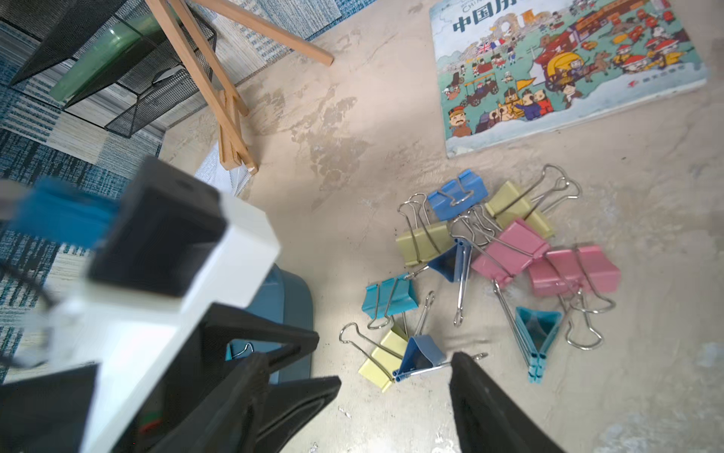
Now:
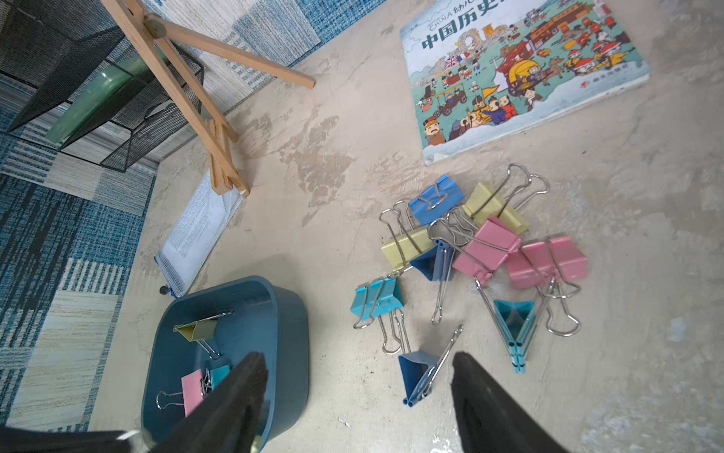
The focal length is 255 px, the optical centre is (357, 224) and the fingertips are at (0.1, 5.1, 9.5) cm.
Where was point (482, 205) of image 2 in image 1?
[507, 205]
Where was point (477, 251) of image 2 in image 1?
[499, 253]
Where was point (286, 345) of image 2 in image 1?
[290, 329]
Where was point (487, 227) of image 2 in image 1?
[513, 229]
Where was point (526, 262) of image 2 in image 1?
[552, 270]
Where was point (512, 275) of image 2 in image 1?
[536, 281]
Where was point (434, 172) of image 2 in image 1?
[456, 165]
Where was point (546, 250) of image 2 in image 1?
[573, 259]
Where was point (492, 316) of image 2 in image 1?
[510, 322]
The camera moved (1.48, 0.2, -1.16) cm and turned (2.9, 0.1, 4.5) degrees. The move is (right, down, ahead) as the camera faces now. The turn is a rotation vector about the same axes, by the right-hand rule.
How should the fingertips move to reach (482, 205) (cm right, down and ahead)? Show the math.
In image 1: (507, 205)
Lens distortion: small
Corrected for the turn = (507, 205) rotated by (-2.9, -0.1, -4.5) degrees = (504, 206)
Shift in x = 504 − 482 = 22 px
Pixels from centre = 504 − 357 = 147 px
Depth = (focal length × move right − pixels from centre × move ahead) / shift = (255 × 1.48 − 147 × (-1.16)) / 22 = (377.4 − (-170.52)) / 22 = 547.92 / 22 = 24.9 cm
Right of the camera ≈ 12.2 cm
Down from the camera ≈ -1.7 cm
Offset = (right, down, depth) − fingertips = (12.2, -1.7, 24.9) − (0.1, 5.1, 9.5) = (12.1, -6.8, 15.4) cm
Would closing now pinch that exact spot? no
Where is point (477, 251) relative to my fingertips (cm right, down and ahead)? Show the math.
In image 1: (499, 253)
Lens distortion: small
Corrected for the turn = (499, 253) rotated by (-2.9, -0.1, -4.5) degrees = (502, 255)
Shift in x = 502 − 477 = 25 px
Pixels from centre = 502 − 357 = 145 px
Depth = (focal length × move right − pixels from centre × move ahead) / shift = (255 × 1.48 − 145 × (-1.16)) / 25 = (377.4 − (-168.2)) / 25 = 545.6 / 25 = 21.8 cm
Right of the camera ≈ 10.3 cm
Down from the camera ≈ 2.1 cm
Offset = (right, down, depth) − fingertips = (10.3, 2.1, 21.8) − (0.1, 5.1, 9.5) = (10.2, -3.0, 12.3) cm
Would closing now pinch that exact spot? no
